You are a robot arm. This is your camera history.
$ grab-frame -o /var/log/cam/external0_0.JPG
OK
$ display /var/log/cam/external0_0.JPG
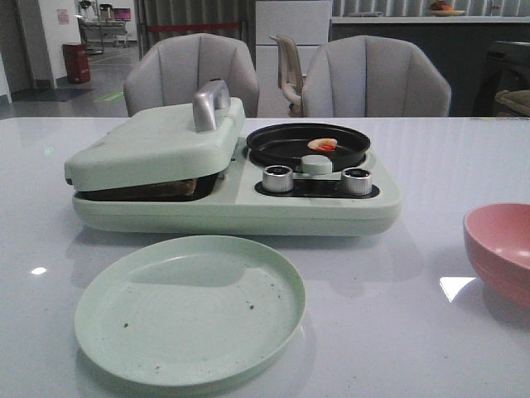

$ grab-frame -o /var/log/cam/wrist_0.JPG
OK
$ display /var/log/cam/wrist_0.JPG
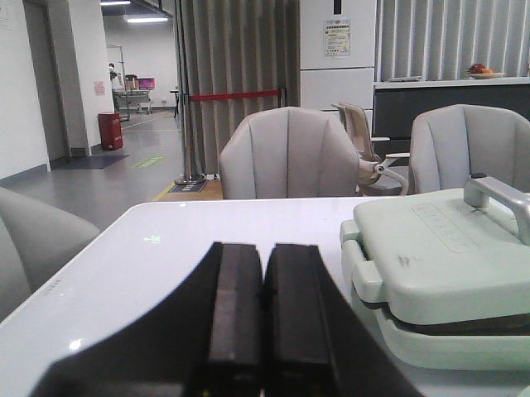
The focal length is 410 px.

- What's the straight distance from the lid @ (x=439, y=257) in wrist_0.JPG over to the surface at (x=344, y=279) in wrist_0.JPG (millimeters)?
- Close to 161 mm.
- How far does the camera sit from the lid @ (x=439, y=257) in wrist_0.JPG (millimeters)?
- 387 mm.
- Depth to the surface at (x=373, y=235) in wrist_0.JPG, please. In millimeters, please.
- The depth is 466 mm.
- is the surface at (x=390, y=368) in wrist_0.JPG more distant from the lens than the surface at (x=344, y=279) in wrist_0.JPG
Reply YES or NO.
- NO
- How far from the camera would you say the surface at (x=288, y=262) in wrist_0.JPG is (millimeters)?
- About 104 mm.
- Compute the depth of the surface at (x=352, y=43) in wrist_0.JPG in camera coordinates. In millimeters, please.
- It's about 3180 mm away.
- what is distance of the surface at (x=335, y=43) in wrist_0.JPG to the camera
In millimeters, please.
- The camera is 3191 mm from the surface at (x=335, y=43) in wrist_0.JPG.
